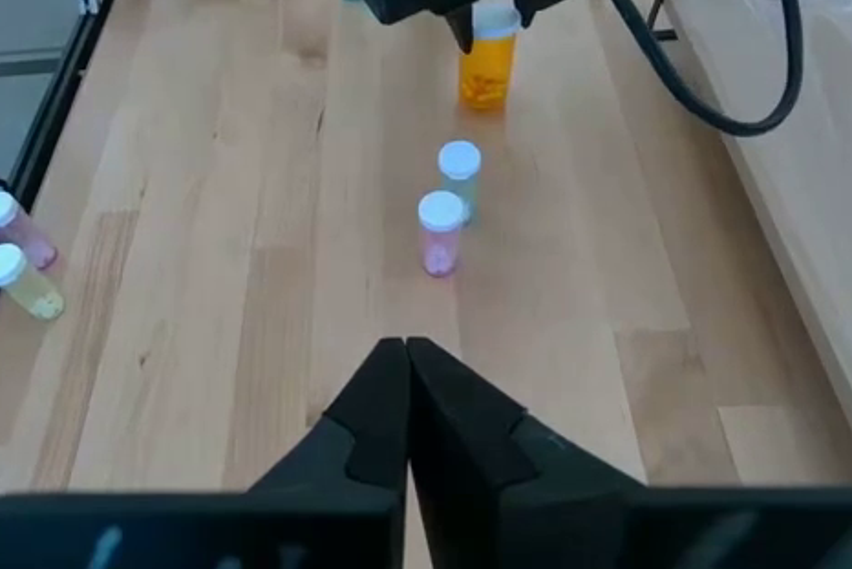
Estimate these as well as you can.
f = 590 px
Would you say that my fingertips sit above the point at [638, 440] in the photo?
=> Yes.
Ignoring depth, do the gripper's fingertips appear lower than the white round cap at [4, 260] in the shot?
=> Yes.
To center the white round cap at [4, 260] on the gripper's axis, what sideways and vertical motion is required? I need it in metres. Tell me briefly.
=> Move 0.231 meters left and 0.074 meters down.
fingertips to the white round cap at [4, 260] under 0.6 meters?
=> Yes
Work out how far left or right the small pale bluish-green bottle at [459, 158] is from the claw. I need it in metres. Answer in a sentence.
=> Relative to the jaws, the side-to-side position of the small pale bluish-green bottle at [459, 158] is 0.055 meters right.
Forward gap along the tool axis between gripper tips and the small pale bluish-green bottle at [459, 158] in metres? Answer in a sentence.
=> Projected onto the approach axis, the distance from the fingertips to the small pale bluish-green bottle at [459, 158] comes to 0.277 meters.
